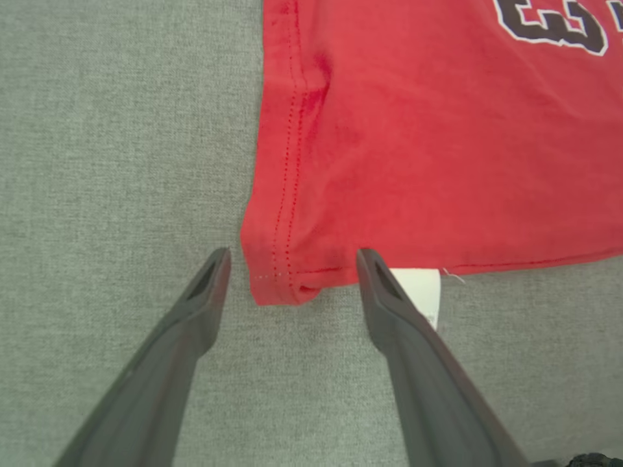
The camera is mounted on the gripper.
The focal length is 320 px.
> At what distance from the camera does the white label at (420, 288) appear? In millimetres, please. Answer in JSON.
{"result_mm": 128}
> At what distance from the camera does the surface at (443, 89) appear? In millimetres, please. Answer in JSON.
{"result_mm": 150}
> At what distance from the camera does the garment at (459, 163) appear? In millimetres, please. Answer in JSON.
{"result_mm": 144}
> At what distance from the camera does the surface at (518, 28) appear? In millimetres, please. Answer in JSON.
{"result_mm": 170}
> At what distance from the camera does the surface at (563, 277) appear? In millimetres, please. Answer in JSON.
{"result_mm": 150}
> At what distance from the camera does the surface at (537, 49) appear? In millimetres, please. Answer in JSON.
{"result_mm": 169}
> Judging from the image, how far is the garment at (459, 163) from the surface at (487, 343)? In millimetres, please. Answer in JSON.
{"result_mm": 79}
> Taking the surface at (95, 325) as the reference, how far behind it is the surface at (487, 343) in depth? In millimetres, please. Answer in JSON.
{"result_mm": 29}
